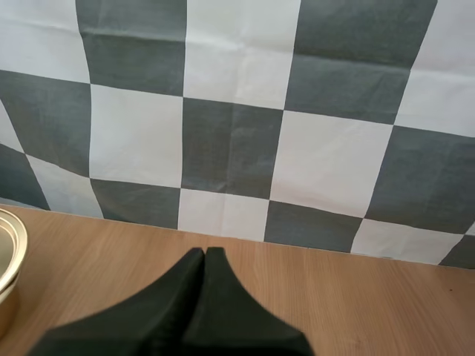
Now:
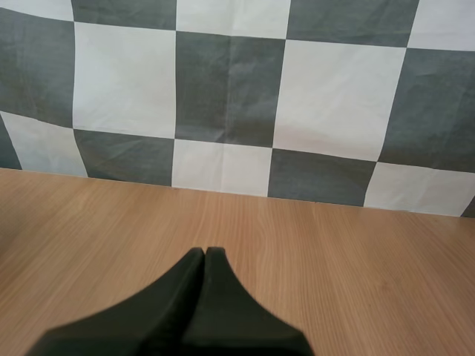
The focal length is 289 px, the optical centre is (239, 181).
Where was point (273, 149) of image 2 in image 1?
[270, 201]
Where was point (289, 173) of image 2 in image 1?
[284, 222]
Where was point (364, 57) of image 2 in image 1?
[355, 130]
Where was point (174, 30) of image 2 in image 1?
[182, 97]
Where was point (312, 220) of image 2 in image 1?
[302, 269]
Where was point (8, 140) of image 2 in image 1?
[30, 178]
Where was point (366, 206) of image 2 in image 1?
[352, 253]
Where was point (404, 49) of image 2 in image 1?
[391, 126]
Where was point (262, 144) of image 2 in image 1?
[260, 196]
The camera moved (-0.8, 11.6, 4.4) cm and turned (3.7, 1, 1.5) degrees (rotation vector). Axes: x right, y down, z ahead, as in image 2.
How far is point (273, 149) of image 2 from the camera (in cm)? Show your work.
Match in image 1: (270, 201)
Lens distortion: small
Corrected for the turn = (270, 201) rotated by (-3.7, -1, -1.5) degrees = (266, 219)
Shift in y = 219 - 149 = 70 px
Pixels from centre = 219 - 181 = 38 px
Depth = (focal length * move down - pixels from centre * move ahead) / shift = (289 * 11.6 - 38 * 4.4) / 70 = (3352.4 - 167.2) / 70 = 3185.2 / 70 = 45.5 cm
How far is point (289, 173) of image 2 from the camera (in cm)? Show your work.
Match in image 1: (284, 222)
Lens distortion: small
Corrected for the turn = (284, 222) rotated by (-3.7, -1, -1.5) degrees = (281, 240)
Shift in y = 240 - 173 = 67 px
Pixels from centre = 240 - 181 = 59 px
Depth = (focal length * move down - pixels from centre * move ahead) / shift = (289 * 11.6 - 59 * 4.4) / 67 = (3352.4 - 259.6) / 67 = 3092.8 / 67 = 46.2 cm
